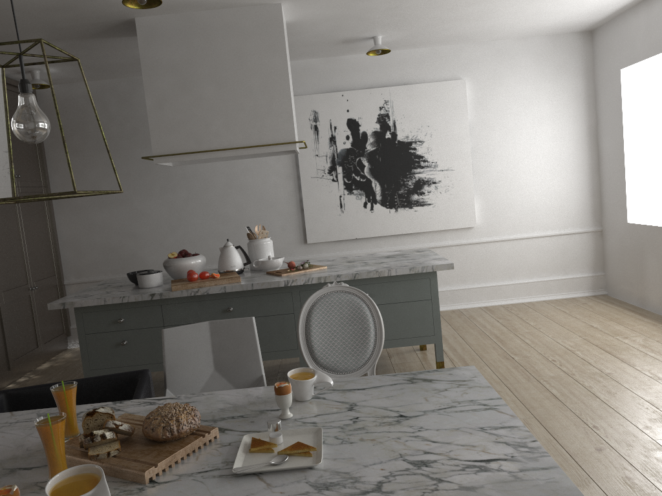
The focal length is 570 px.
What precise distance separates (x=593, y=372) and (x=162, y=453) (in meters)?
2.75

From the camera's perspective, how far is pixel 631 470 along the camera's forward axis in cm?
226

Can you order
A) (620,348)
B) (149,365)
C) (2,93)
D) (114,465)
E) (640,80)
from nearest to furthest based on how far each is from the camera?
(114,465)
(2,93)
(149,365)
(620,348)
(640,80)

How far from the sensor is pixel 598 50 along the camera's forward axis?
4.99 m

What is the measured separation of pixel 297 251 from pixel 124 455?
3865 mm

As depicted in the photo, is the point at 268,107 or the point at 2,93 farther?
the point at 268,107

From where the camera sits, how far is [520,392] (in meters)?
3.17

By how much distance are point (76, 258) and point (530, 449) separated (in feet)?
15.8

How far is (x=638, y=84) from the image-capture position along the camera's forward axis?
4.69 metres

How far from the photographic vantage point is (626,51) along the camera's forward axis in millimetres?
4569

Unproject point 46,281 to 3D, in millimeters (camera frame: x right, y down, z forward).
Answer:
(-2468, 295, 4980)

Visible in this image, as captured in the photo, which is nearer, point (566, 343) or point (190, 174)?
point (566, 343)

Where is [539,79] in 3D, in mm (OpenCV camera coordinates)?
(1863, -1510, 5122)

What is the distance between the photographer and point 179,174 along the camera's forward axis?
5.18m

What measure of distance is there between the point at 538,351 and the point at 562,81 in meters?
2.63

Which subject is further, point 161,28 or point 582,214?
point 582,214

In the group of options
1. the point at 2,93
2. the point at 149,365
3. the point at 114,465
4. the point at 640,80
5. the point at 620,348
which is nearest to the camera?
the point at 114,465

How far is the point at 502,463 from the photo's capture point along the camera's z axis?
1.26m

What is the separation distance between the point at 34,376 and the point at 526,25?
4.81 meters

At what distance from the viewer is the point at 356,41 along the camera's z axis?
4606mm

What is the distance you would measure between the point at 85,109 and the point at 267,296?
291 cm

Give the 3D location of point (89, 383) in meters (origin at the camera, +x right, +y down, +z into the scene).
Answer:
(-0.92, 0.52, 2.19)

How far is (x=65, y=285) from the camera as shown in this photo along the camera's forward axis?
5.26 m
